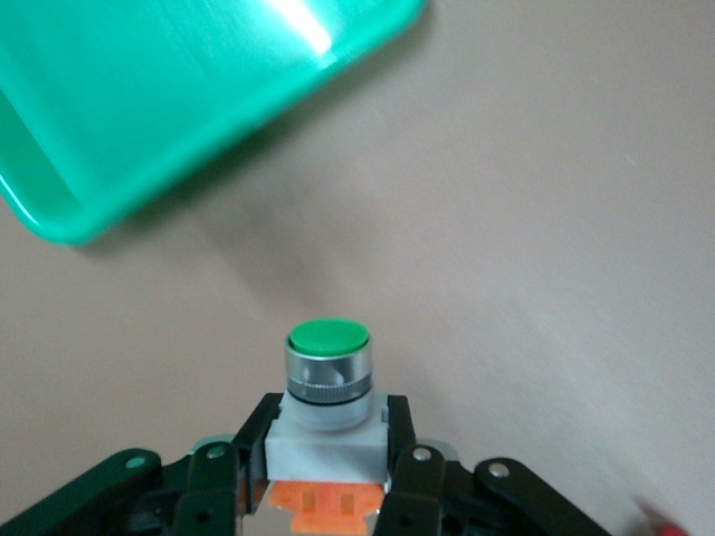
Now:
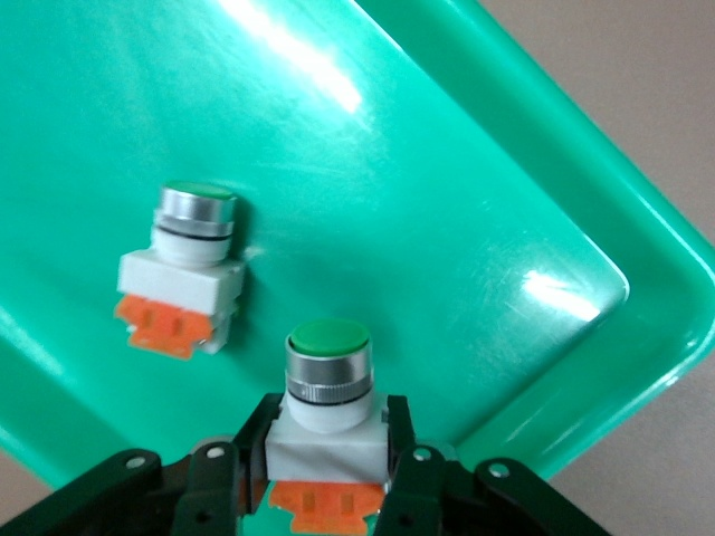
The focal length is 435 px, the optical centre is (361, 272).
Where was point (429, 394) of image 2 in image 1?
[222, 54]
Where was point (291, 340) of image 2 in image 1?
moved
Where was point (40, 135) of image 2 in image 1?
out of view
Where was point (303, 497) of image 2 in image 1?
moved
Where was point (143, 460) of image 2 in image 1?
on the gripper
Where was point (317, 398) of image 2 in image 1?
moved
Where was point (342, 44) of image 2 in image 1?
out of view
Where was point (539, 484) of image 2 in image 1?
on the gripper
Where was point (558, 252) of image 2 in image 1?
out of view
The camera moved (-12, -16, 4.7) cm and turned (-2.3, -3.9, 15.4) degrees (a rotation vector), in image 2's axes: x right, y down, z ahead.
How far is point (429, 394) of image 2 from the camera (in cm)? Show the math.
In image 1: (222, 54)
Lens distortion: small
Corrected for the turn = (222, 54) rotated by (2.3, 3.9, -15.4) degrees = (197, 78)
Disparity in y = 78 - 394 = -316 px
Pixels from centre = 78 - 272 = -194 px
Depth = (focal length · move down - pixels from centre · move ahead) / disparity = (435 · (-16) - (-194) · 4.7) / (-316) = (-6960 - (-911.8)) / (-316) = -6048.2 / (-316) = 19.1 cm
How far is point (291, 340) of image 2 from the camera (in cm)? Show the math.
In image 1: it moved, so can't triangulate
Depth by eye ≈ 13.6 cm
